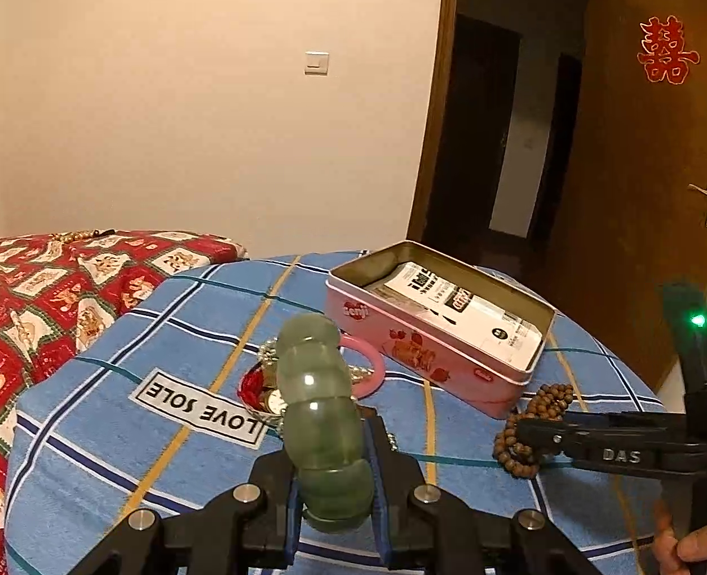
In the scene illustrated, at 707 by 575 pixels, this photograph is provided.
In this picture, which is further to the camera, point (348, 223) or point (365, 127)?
point (348, 223)

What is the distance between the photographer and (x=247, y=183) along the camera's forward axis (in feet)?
4.31

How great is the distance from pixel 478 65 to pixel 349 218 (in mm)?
2210

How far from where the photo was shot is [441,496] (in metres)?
0.07

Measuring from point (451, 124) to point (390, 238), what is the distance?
1.80m

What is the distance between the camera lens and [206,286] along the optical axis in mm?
332

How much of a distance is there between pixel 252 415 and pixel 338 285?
0.14 meters

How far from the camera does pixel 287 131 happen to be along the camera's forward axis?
1.24m

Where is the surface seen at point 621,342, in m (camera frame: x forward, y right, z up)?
(0.989, 0.996, -0.158)

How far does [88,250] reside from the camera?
428 mm

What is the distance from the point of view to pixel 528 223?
3.03 m

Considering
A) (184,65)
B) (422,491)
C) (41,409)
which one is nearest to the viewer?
(422,491)

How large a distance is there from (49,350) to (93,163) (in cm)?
146.1

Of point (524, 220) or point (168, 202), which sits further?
point (524, 220)

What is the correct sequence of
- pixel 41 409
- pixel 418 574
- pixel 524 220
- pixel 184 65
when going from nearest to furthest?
pixel 418 574
pixel 41 409
pixel 184 65
pixel 524 220

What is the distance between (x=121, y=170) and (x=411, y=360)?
1.54 meters

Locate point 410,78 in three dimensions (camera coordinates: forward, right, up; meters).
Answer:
(1.153, 0.227, 0.812)

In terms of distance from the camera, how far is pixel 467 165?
278.0cm

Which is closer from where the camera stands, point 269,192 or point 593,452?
point 593,452

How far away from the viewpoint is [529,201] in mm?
2929

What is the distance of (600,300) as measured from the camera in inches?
45.29

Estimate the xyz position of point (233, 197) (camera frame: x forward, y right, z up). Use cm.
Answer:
(133.1, -48.1, 38.1)

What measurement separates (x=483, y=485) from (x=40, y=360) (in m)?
0.37
